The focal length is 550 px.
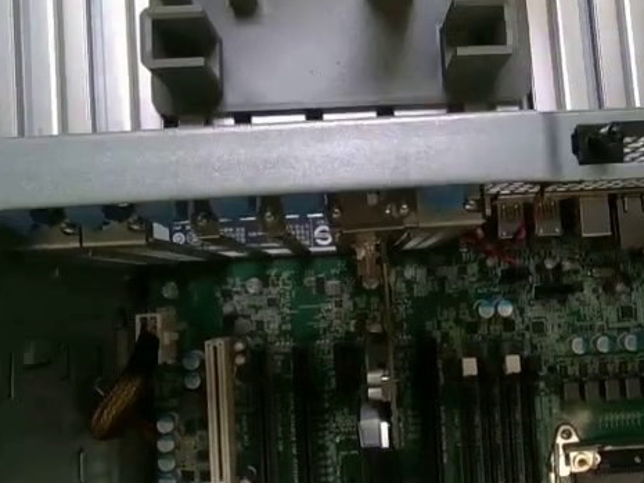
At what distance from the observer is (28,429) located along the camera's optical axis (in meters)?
0.18

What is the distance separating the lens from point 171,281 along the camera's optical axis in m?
0.28

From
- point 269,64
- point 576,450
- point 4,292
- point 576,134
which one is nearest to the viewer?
point 576,134

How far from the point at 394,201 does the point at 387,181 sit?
40 mm

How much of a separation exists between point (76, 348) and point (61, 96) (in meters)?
0.16

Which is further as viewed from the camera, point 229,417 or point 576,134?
point 229,417

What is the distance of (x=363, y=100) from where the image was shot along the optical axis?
299mm

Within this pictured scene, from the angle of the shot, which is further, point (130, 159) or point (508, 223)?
point (508, 223)

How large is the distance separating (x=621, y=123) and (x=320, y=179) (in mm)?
72

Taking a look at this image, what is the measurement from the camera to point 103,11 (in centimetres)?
31.8

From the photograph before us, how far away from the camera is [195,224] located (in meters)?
0.17

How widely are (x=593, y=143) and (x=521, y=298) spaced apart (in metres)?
0.16

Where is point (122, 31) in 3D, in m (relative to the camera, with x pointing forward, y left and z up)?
(0.316, 0.112, 0.118)

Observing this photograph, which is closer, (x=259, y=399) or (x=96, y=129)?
(x=259, y=399)

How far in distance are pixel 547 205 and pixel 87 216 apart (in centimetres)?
19.8

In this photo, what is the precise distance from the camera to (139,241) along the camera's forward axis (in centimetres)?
16.9

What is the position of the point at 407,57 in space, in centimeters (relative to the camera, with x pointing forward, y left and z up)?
(30.1, -4.8, 10.1)

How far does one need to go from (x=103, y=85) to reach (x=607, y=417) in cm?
32.1

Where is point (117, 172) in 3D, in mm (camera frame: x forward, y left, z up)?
(127, 46, 16)

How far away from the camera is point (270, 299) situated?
10.85 inches

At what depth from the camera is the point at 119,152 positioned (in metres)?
0.13

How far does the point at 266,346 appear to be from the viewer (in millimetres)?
273

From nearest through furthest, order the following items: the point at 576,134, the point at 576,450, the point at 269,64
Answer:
the point at 576,134, the point at 576,450, the point at 269,64
